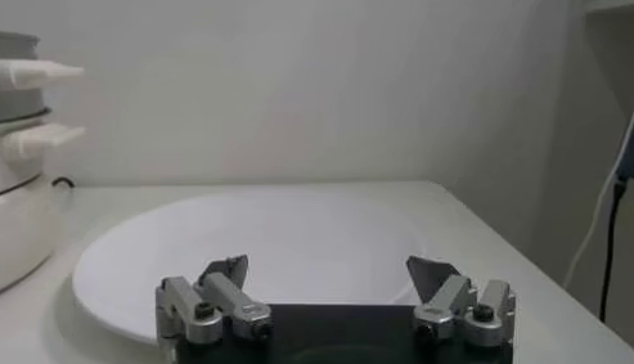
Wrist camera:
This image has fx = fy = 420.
camera-to-plate at pixel [280, 248] distance (centimeters) = 45.3
Euclidean distance the plate at pixel [280, 248] to the point at [237, 157] (centimeters) = 26.8
camera depth of the point at [64, 252] (centimeters) = 45.2
the point at [410, 125] depth from viewpoint (centimeters) = 68.1
depth reading for the point at [247, 176] (centimeters) = 69.0
closer: the point at [189, 245] or the point at [26, 30] = point at [189, 245]
the point at [202, 120] depth (centimeters) = 66.0
